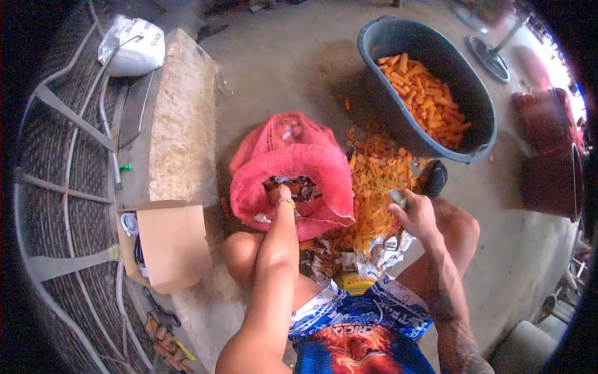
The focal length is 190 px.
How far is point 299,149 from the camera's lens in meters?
0.599

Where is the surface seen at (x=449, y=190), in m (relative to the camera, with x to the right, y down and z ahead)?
(0.782, -0.029, 0.824)

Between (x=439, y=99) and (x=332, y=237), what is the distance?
830mm

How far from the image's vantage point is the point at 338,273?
80.7 centimetres

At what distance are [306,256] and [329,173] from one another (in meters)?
0.449

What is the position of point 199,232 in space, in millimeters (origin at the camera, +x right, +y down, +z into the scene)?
(-393, 135, 617)

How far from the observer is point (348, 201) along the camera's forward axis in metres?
0.613

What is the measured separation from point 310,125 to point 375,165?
1.050 ft

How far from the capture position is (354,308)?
0.442 metres

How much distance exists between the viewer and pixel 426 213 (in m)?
0.345

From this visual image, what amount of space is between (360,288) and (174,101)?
113.1 cm

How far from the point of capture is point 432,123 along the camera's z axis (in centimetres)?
66.7

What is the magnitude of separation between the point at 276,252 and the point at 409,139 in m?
0.764

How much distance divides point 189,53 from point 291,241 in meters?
1.236

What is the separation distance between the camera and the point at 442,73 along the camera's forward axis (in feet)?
2.074

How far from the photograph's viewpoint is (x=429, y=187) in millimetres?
745

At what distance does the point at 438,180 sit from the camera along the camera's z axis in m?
0.729

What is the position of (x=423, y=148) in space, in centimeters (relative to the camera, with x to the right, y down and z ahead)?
(55.2, -22.3, 75.2)
